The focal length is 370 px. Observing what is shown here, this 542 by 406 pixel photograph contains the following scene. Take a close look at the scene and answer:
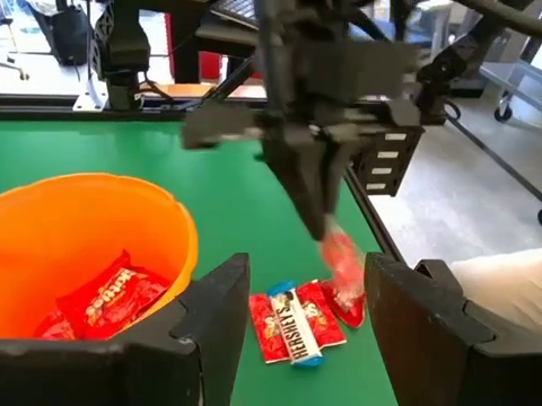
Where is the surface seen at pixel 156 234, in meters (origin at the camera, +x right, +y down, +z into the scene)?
(-0.103, 0.028, 0.325)

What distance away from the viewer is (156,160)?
1.862 ft

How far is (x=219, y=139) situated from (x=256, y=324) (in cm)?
21.7

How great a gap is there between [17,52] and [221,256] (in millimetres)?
3284

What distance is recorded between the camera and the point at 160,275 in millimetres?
345

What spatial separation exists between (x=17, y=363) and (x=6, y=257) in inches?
12.44

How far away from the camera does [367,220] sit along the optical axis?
0.51 meters

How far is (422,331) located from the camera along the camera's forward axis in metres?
0.07

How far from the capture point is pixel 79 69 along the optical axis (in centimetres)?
283.5

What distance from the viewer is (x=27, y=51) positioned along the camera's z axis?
2.86m

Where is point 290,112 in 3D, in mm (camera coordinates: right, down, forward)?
(13, -62, 249)

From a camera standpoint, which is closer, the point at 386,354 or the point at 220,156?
the point at 386,354

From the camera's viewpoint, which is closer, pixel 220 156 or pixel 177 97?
pixel 220 156

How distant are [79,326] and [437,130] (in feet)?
8.92

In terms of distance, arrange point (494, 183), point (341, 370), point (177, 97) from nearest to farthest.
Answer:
point (341, 370) < point (177, 97) < point (494, 183)

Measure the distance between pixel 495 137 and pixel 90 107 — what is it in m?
2.70

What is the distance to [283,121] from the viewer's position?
246 millimetres

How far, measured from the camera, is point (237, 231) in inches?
18.37

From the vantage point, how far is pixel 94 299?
12.49 inches

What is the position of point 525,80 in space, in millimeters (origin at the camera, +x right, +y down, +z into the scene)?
(1698, -818, 2469)

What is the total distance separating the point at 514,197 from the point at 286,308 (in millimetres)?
2148

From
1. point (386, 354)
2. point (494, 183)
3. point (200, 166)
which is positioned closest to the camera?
point (386, 354)

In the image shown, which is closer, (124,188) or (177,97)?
(124,188)
